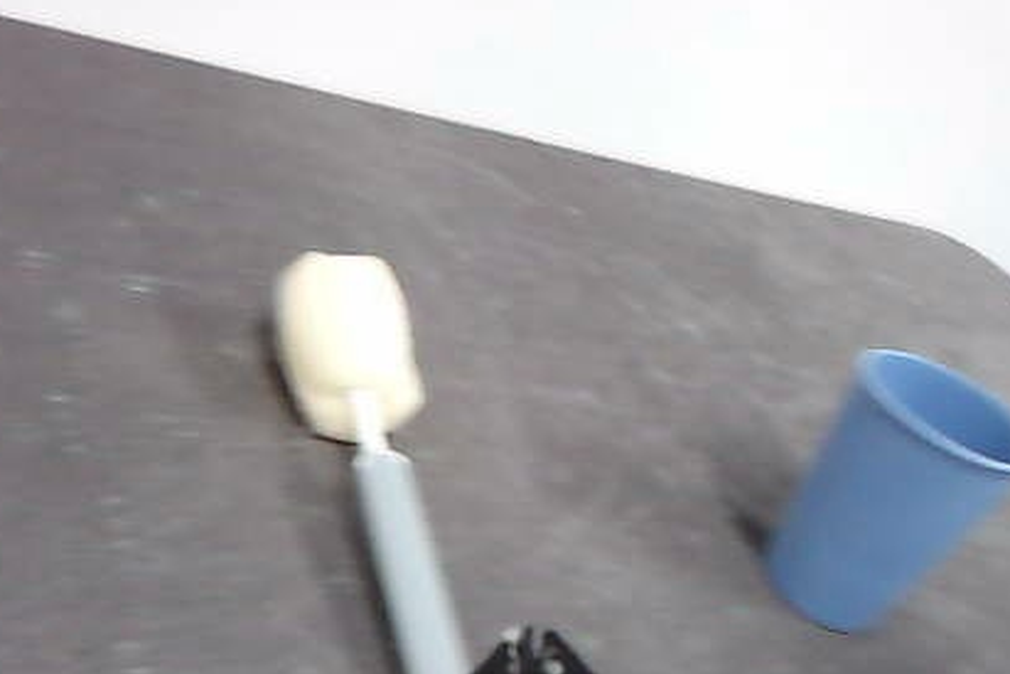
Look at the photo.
- Tell me the width of the cup in the real world. (Unit: centimeters) Round it.
= 7
- Length of the straight line joining the cup located at (x=900, y=488) and the brush located at (x=372, y=471), in centimeters? Round it.
= 21
- What is the maximum extent of the cup, in centimeters? Round it.
= 13
